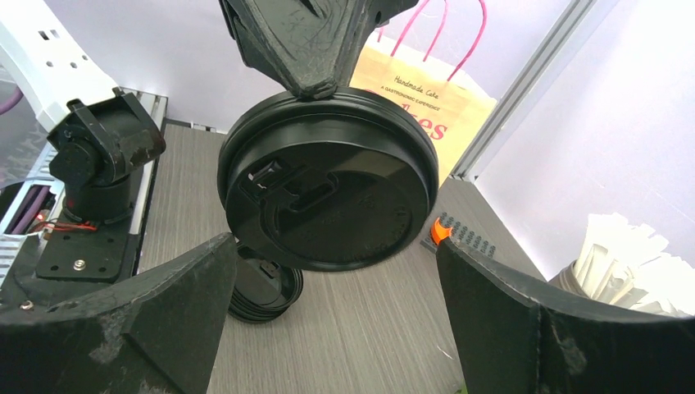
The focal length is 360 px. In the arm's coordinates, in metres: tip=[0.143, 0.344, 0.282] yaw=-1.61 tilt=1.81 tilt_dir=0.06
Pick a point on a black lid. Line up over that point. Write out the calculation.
Black lid: pixel (329, 182)
Where the gripper would land: (335, 244)
Offset right in the image ≈ -0.015 m
Offset up in the image ≈ -0.007 m (measured in the arm's xy plane; from this camera angle, the point appears above the landing spot)
Image right, in the arm's axes = (cos(yaw), sin(yaw)) = (cos(-1.61), sin(-1.61)) = (-0.039, -0.999)
Image up, in the arm's axes = (-sin(yaw), cos(yaw)) = (0.999, -0.039)
Move = offset right * image right + offset up * image up = -0.015 * (-0.039, -0.999) + (-0.007) * (0.999, -0.039) = (-0.006, 0.015) m
Goal = tip + move = (0.143, 0.344) + (-0.006, 0.015) = (0.137, 0.359) m
Length of the move = sqrt((-0.006)^2 + 0.015^2) = 0.016 m
Lined up before the move (within 0.02 m)? 0.016 < 0.02, so yes
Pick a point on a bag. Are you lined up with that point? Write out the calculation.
Bag: pixel (402, 74)
Where the gripper would land: (335, 244)
Offset right in the image ≈ 0.075 m
Offset up in the image ≈ 0.311 m
Image right, in the arm's axes = (cos(yaw), sin(yaw)) = (cos(-1.61), sin(-1.61)) = (-0.039, -0.999)
Image up, in the arm's axes = (-sin(yaw), cos(yaw)) = (0.999, -0.039)
Move = offset right * image right + offset up * image up = 0.075 * (-0.039, -0.999) + 0.311 * (0.999, -0.039) = (0.308, -0.087) m
Goal = tip + move = (0.143, 0.344) + (0.308, -0.087) = (0.451, 0.257) m
Length of the move = sqrt(0.308^2 + (-0.087)^2) = 0.320 m
Lined up (within 0.02 m)? 0.320 >= 0.02, so no
